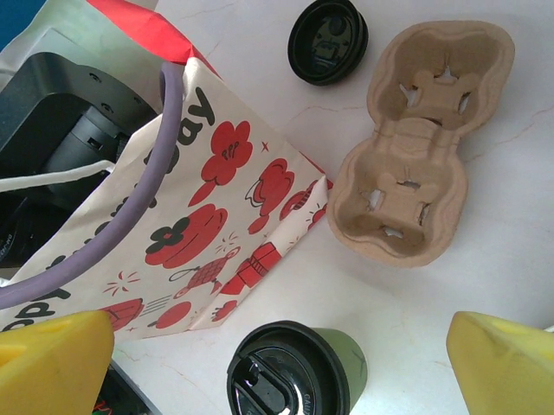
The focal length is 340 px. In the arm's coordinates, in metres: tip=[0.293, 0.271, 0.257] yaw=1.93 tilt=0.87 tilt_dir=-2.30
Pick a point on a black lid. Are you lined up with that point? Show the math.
Black lid: at (283, 367)
Where the gripper would land if it went straight down: (412, 313)
Error right in the picture ≈ -0.065 m
Error up in the picture ≈ -0.032 m
Picture right, in the arm's axes = (cos(yaw), sin(yaw)) = (cos(1.93), sin(1.93)) = (-0.352, 0.936)
Picture up, in the arm's axes = (-sin(yaw), cos(yaw)) = (-0.936, -0.352)
Move = error right * picture right + error up * picture up = -0.065 * (-0.352, 0.936) + (-0.032) * (-0.936, -0.352) = (0.053, -0.050) m
New position = tip + move = (0.293, 0.271) + (0.053, -0.050) = (0.346, 0.221) m
Distance to move = sqrt(0.053^2 + (-0.050)^2) = 0.073 m
Lined up (within 0.02 m)? 0.073 >= 0.02, so no
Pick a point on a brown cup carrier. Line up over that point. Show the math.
Brown cup carrier: at (396, 199)
Where the gripper would land if it went straight down: (412, 313)
Error right in the picture ≈ -0.002 m
Error up in the picture ≈ 0.103 m
Picture right, in the arm's axes = (cos(yaw), sin(yaw)) = (cos(1.93), sin(1.93)) = (-0.352, 0.936)
Picture up, in the arm's axes = (-sin(yaw), cos(yaw)) = (-0.936, -0.352)
Move = error right * picture right + error up * picture up = -0.002 * (-0.352, 0.936) + 0.103 * (-0.936, -0.352) = (-0.096, -0.038) m
New position = tip + move = (0.293, 0.271) + (-0.096, -0.038) = (0.197, 0.233) m
Distance to move = sqrt((-0.096)^2 + (-0.038)^2) = 0.103 m
Lined up to begin with (within 0.02 m)? 0.103 >= 0.02, so no
